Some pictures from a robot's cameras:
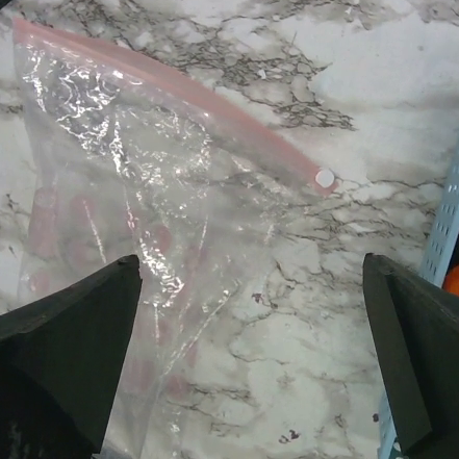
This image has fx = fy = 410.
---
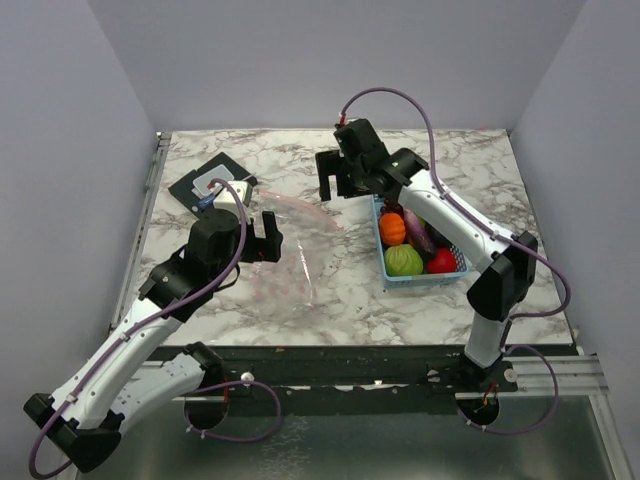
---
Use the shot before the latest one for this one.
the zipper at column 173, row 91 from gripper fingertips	16.6 centimetres
